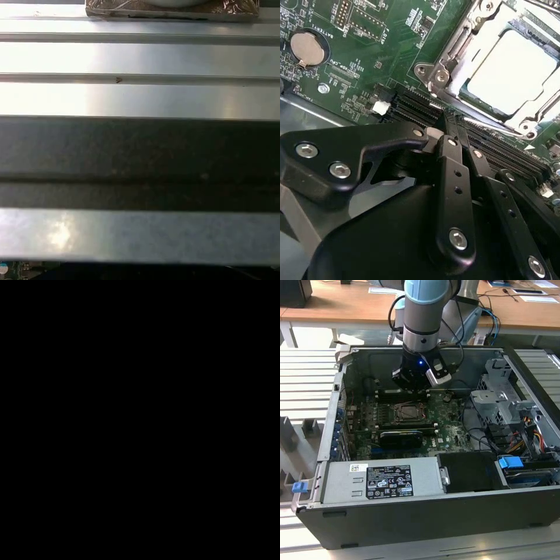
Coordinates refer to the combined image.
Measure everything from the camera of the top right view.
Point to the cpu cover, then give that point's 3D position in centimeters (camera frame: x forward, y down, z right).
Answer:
(453,47), at (13.3, -5.4, 1.9)

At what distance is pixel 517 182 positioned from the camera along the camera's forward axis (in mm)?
112

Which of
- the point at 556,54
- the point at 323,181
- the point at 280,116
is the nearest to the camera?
the point at 323,181

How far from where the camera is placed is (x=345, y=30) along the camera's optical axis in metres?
0.139

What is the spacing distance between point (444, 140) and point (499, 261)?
0.062 metres

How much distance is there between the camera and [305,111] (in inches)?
6.54

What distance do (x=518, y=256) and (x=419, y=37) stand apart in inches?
4.81

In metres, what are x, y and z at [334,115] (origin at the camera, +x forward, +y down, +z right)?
(0.175, -0.018, -0.063)

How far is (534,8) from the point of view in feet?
0.392

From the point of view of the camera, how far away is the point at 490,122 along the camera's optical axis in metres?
0.165

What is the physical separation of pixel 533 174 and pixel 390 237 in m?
0.161

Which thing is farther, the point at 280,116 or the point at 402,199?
the point at 280,116

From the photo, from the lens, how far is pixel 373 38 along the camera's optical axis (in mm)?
140

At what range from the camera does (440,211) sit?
6.9 centimetres

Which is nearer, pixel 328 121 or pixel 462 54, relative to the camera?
pixel 462 54

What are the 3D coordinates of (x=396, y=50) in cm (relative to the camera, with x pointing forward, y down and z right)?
(14.3, -5.5, -1.4)

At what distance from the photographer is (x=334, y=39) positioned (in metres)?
0.143

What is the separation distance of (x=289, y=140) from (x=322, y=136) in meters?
0.011
